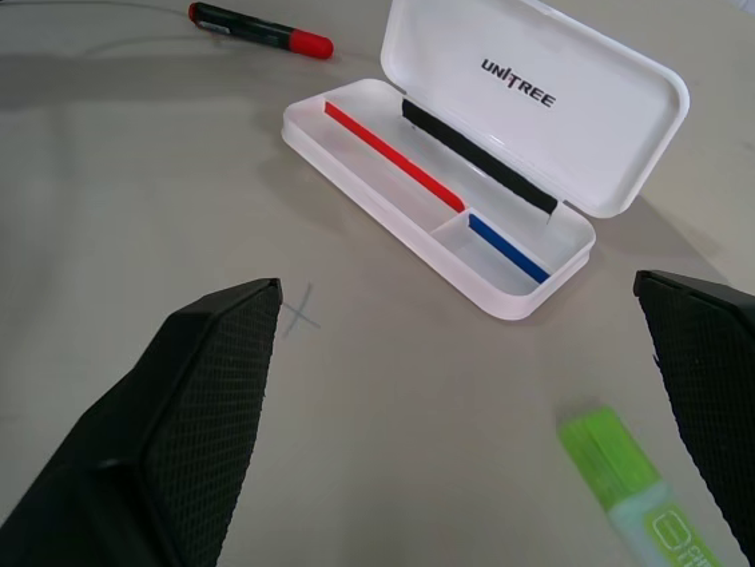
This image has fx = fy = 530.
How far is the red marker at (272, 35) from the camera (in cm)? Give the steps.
Actual size ≈ 11.5 cm
Endpoints: (189, 12), (333, 52)
Size in pixels = sqrt((333 - 189)^2 + (52 - 12)^2) = 149 px
Depth = focal length * actual size / size in pixels = 530 * 11.5 / 149 = 40.9 cm
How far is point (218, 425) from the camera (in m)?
0.071
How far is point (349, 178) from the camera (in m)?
0.286
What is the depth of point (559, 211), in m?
0.303
